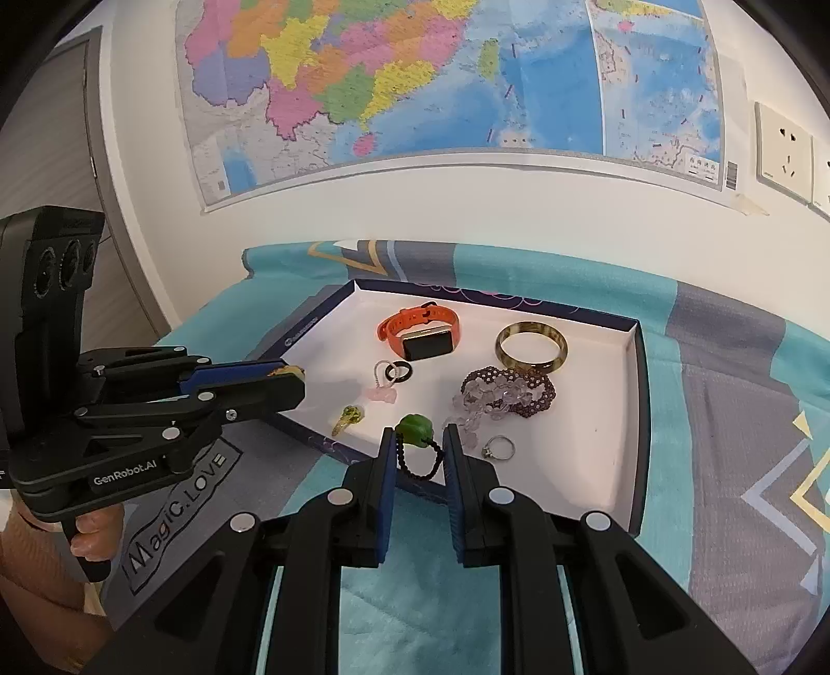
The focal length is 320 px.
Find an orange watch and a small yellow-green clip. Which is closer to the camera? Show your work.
Orange watch: at (423, 333), depth ≈ 24.3 cm
Small yellow-green clip: at (346, 418), depth ≈ 21.1 cm
Depths: 21.1 < 24.3
Closer to the camera: small yellow-green clip
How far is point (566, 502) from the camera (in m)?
0.148
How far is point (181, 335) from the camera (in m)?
0.363
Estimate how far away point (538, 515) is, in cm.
6.8
